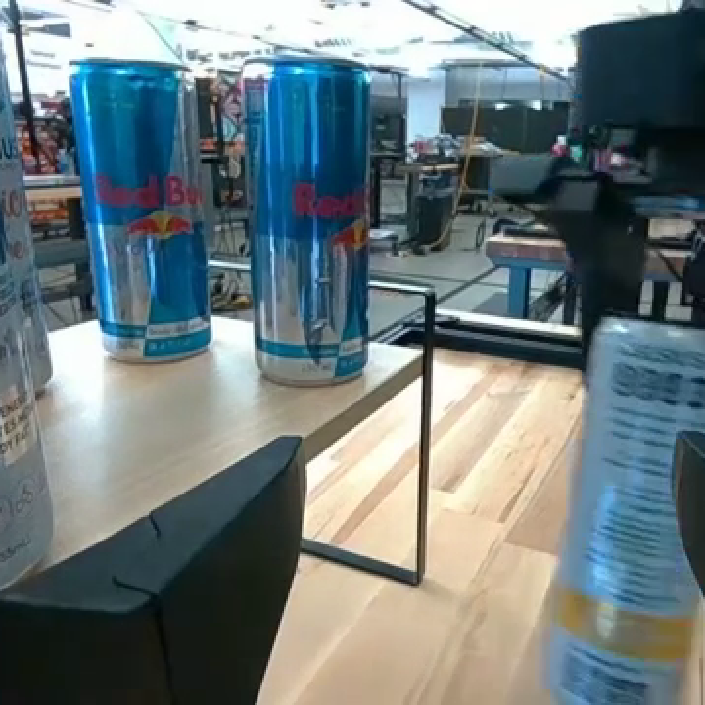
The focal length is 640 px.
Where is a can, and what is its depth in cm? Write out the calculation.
Position in the image: (136, 104)
Endpoints: (131, 61), (156, 362)
Size in pixels = sqrt((156 - 131)^2 + (362 - 61)^2) = 302 px
Physical size ≈ 13.6 cm
Depth = focal length * physical size / size in pixels = 640 * 13.6 / 302 = 28.8 cm
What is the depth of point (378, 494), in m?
0.49
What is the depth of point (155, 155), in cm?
28.3
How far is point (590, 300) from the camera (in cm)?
27.0
